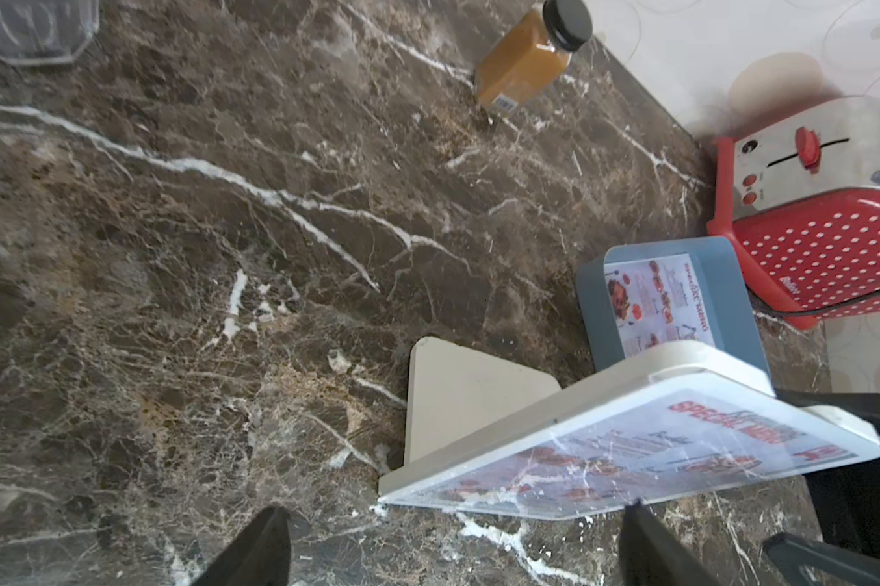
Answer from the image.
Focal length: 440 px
width of the spice jar in scene:
5.3 centimeters
